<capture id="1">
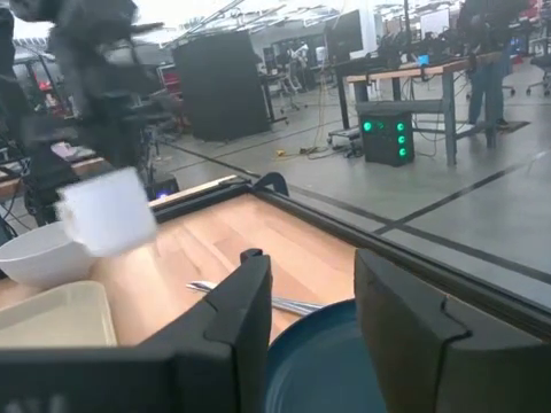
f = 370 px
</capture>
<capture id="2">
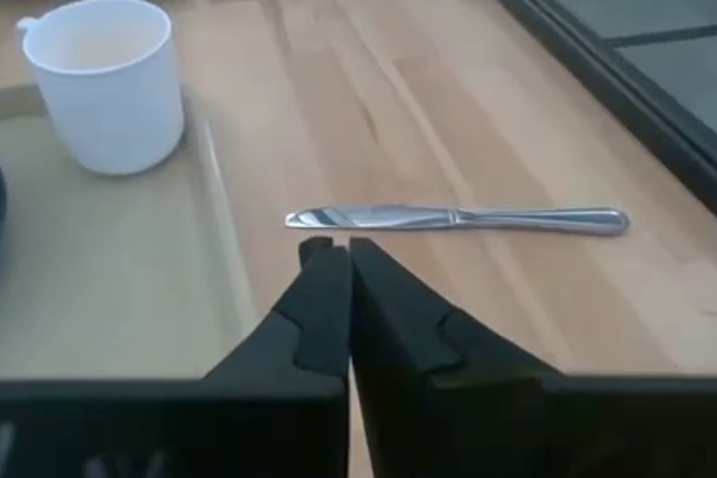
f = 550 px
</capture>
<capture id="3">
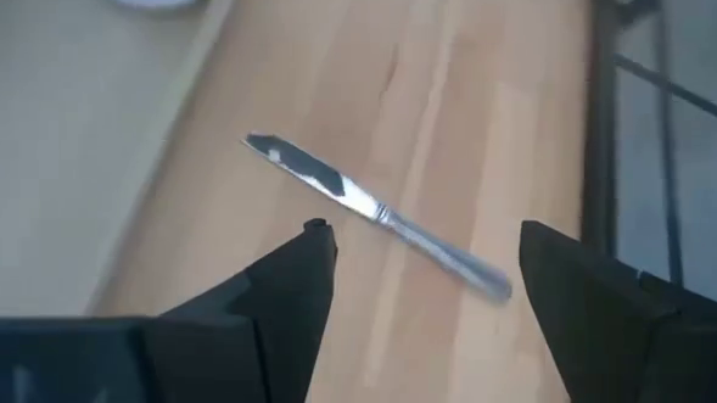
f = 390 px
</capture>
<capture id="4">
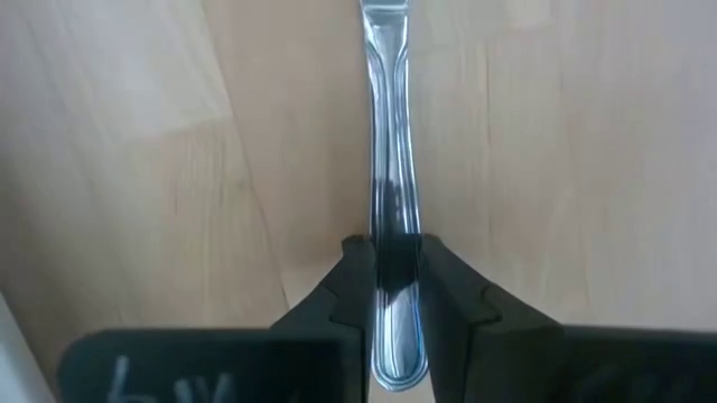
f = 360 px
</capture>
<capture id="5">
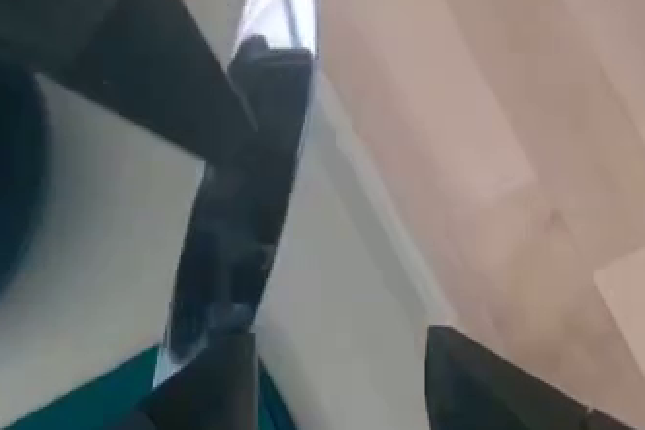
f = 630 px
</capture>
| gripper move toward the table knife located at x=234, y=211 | Left: 0.8 inches / up: 0.7 inches / forward: 1.2 inches |
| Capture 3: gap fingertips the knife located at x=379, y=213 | 6.5 inches |
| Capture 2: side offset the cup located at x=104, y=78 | Left: 4.6 inches |
